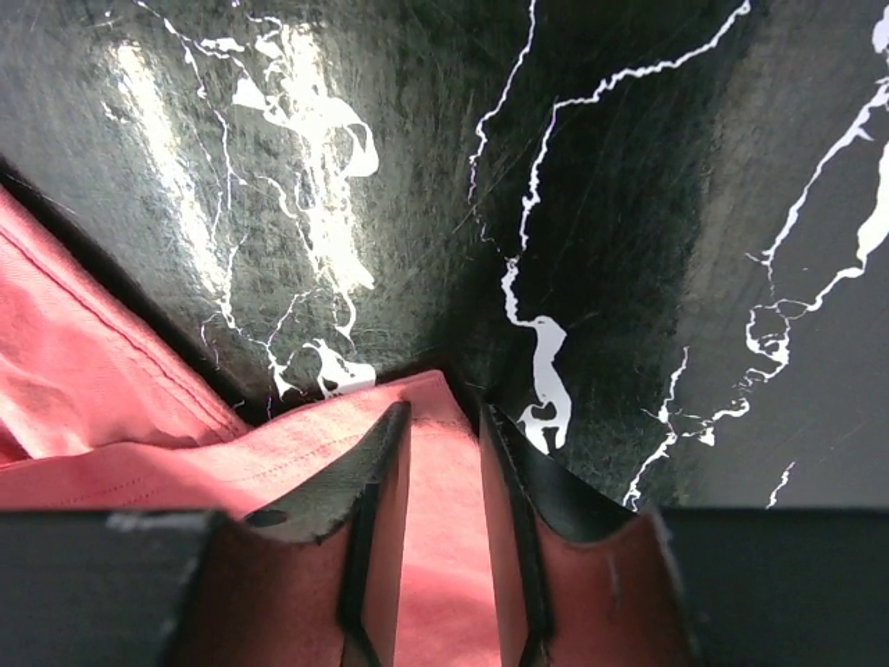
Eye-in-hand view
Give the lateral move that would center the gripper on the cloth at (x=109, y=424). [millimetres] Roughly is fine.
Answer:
Left 111 mm.
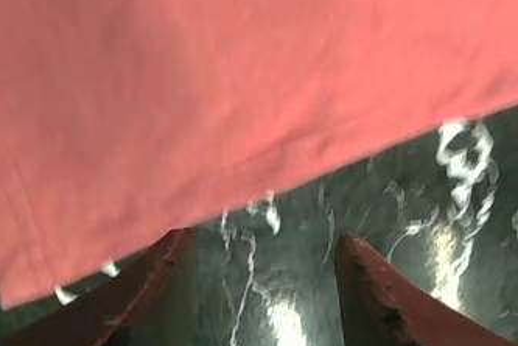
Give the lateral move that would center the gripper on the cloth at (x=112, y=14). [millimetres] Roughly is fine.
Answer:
Left 50 mm.
